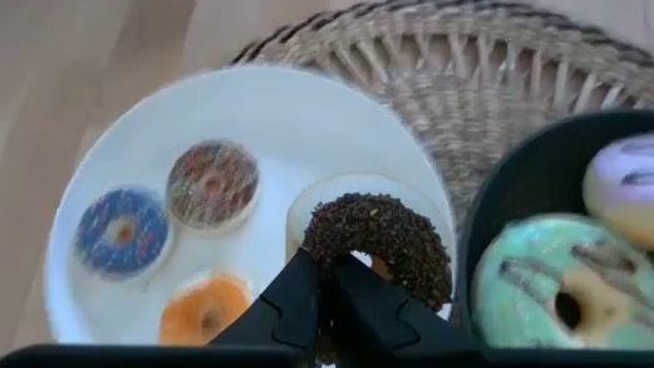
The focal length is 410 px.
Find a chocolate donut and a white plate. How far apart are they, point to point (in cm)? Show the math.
Chocolate donut: at (379, 240), depth: about 9.7 cm
White plate: at (131, 168), depth: about 19.6 cm
Difference across the image: about 10.0 cm
Depth difference = 19.6 - 9.7 = 9.9 cm
Total distance = sqrt(difference across the image^2 + depth difference^2) = sqrt(10.0^2 + 9.9^2) = 14.1 cm
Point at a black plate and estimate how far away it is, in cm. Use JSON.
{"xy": [507, 194], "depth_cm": 18.3}
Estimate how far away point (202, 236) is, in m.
0.19
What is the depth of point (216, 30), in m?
0.25
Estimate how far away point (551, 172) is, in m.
0.19
